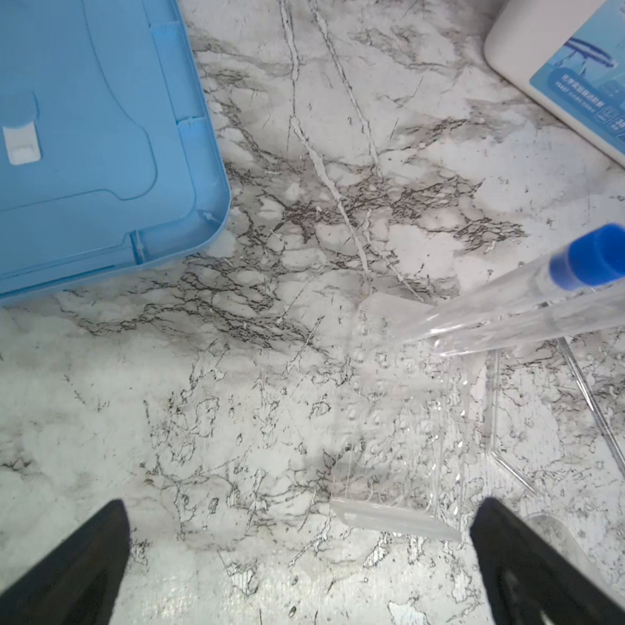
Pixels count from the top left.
Pushing the blue lid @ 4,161 from its left side in the image, would it travel toward the middle or the edge of the photo?
the middle
Would the camera flash's light be weaker by the time it reached the blue lid than at the blue cap @ 598,259?
yes
Would it be a mistake to say the blue cap @ 598,259 is farther from the camera than the blue lid?
yes
If this image were split down the middle into two tiles, which tile would hold the blue lid, right or left?
left
Turn this photo upside down. Is the gripper then to the right or left of the blue cap @ 598,259?
right
To bring the blue cap @ 598,259 and the gripper together by moving only the gripper, which way should it go in the camera view: left or right?
right
